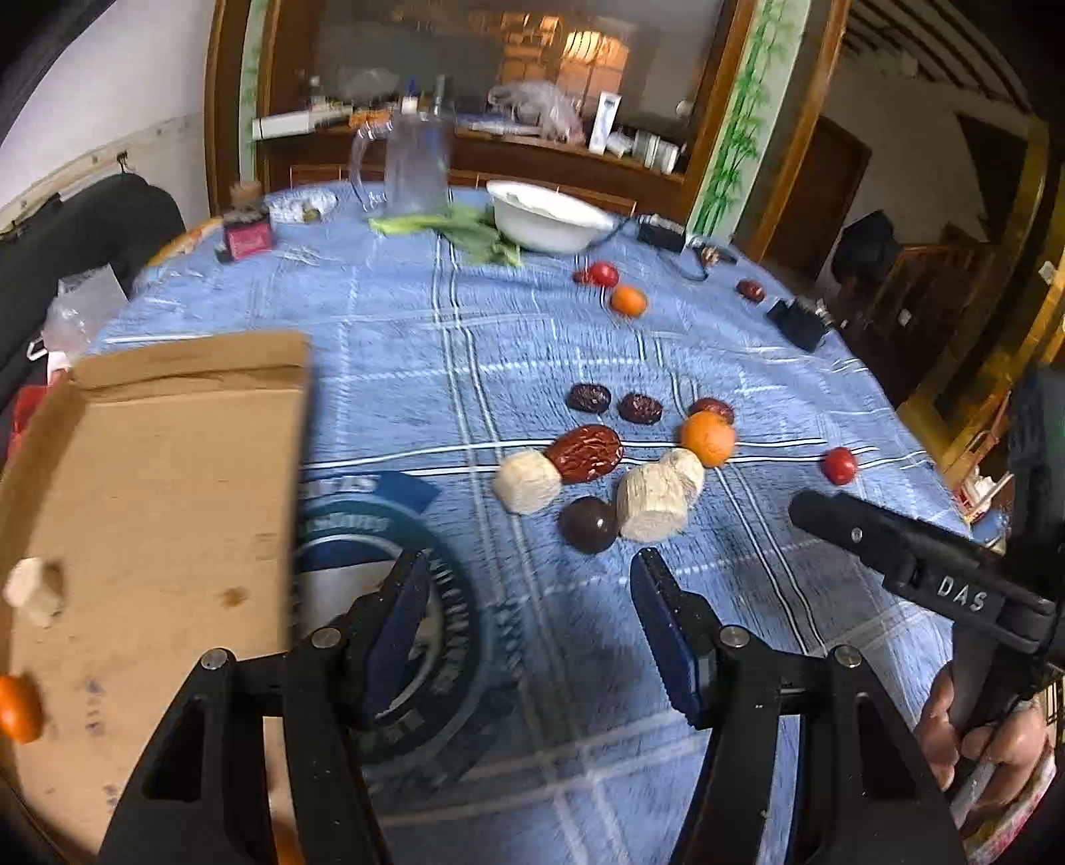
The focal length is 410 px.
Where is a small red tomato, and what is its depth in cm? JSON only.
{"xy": [839, 464], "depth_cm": 25.0}
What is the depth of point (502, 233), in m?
0.41
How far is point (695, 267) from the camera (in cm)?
52.6
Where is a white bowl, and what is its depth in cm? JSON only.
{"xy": [546, 217], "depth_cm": 36.4}
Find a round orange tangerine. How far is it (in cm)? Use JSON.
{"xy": [707, 438], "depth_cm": 22.8}
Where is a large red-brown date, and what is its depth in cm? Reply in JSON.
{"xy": [588, 453], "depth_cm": 20.4}
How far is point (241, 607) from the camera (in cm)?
13.0
